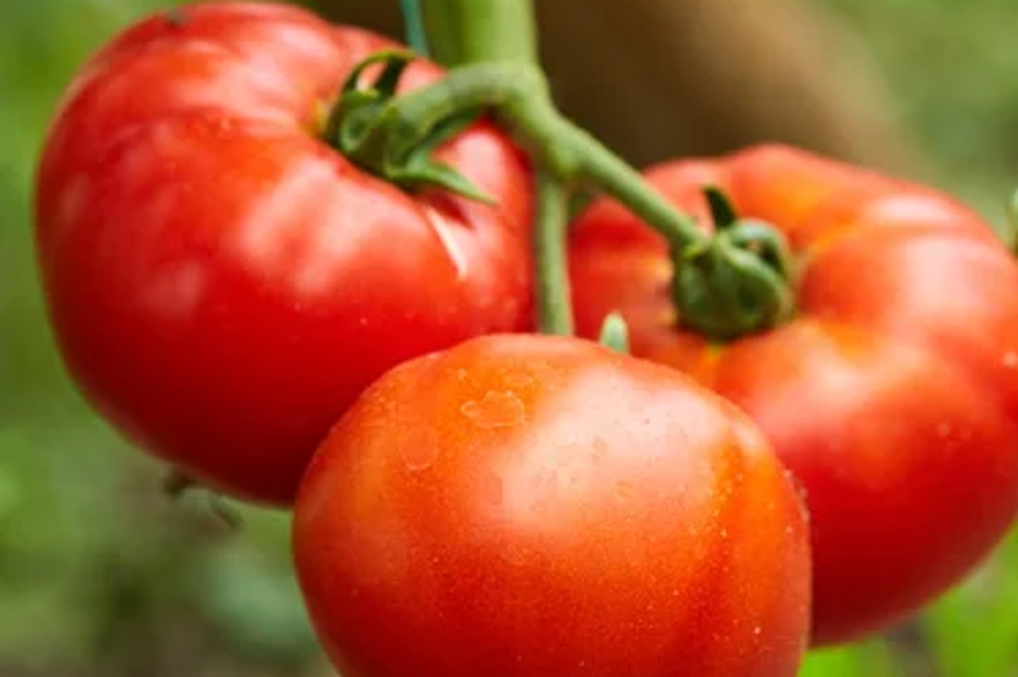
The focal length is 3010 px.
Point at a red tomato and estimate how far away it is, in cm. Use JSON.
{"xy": [558, 566], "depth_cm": 41.9}
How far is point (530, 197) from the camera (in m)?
0.472
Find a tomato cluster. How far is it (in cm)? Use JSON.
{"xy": [519, 443], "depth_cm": 42.0}
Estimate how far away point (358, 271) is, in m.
0.445
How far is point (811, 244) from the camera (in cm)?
49.8
